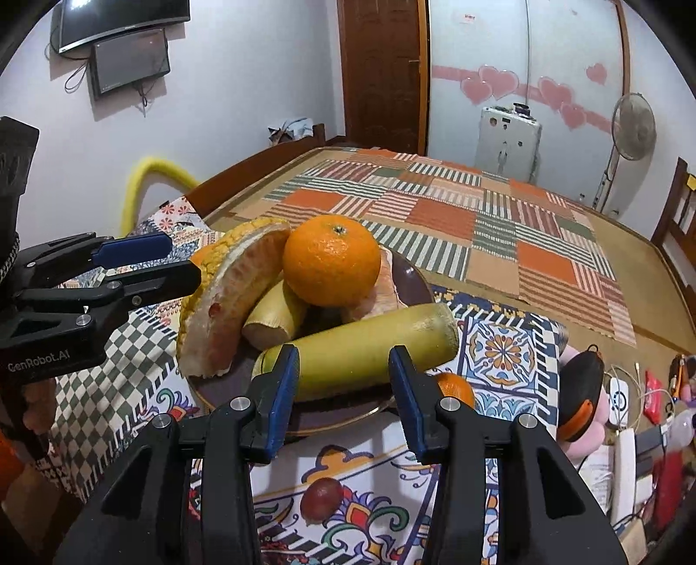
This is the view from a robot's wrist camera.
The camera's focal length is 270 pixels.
Find the reddish grape-like fruit. Give the pixel, then the depth in inches. Format: JSON
=> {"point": [322, 498], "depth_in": 4.2}
what is distance of point (262, 181) to the camera
(Unit: inches) Format: JSON
=> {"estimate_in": 36.5}
Point to a small orange. Format: JSON
=> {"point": [457, 387]}
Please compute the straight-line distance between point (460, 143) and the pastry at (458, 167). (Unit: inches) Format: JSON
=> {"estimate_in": null}
Find the distance between point (436, 164) and the camera. (Unit: inches) Format: JSON
=> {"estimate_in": 39.4}
